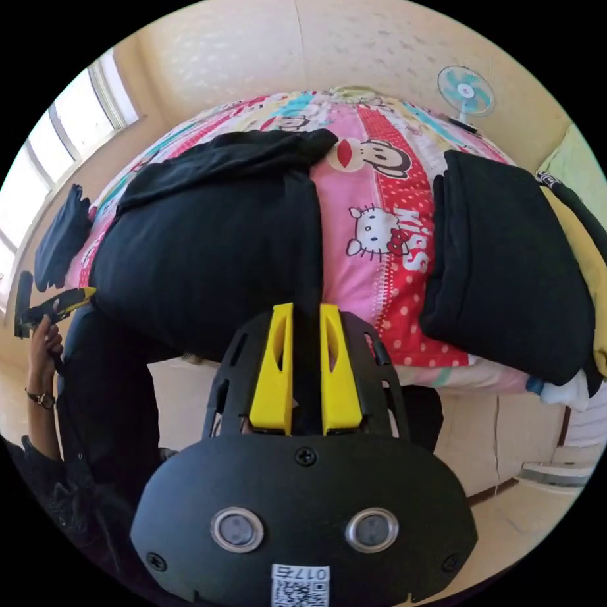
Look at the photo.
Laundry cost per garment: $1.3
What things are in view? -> A bed with printed bedding, dark folded clothes, a fan, a window, a person's arm and grippers with yellow fingers are in view.
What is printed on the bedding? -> It has cartoon characters, including a white cat and a monkey, with red polka-dot areas.
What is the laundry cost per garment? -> $1.3
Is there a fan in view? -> Yes, there is.
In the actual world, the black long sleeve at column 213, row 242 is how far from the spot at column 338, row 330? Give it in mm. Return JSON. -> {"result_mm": 196}
